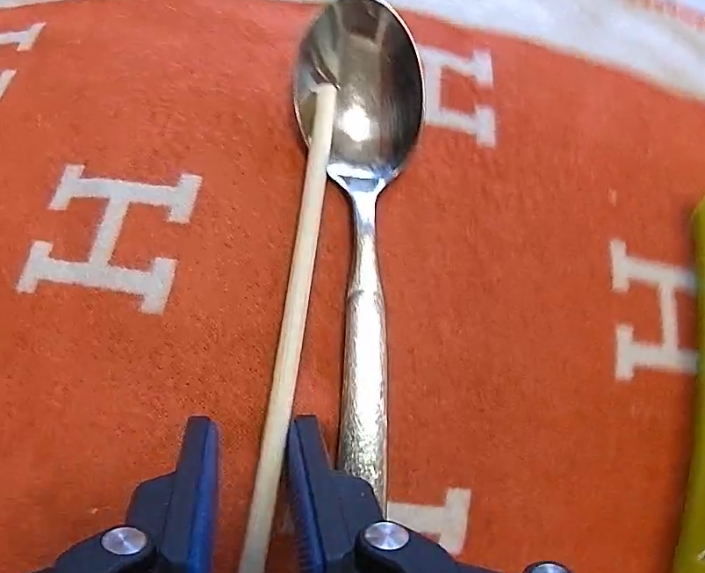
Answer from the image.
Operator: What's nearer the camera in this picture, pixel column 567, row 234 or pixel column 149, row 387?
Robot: pixel column 149, row 387
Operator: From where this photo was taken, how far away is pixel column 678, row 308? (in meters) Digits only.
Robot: 0.159
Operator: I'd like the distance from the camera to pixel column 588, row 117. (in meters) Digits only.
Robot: 0.184
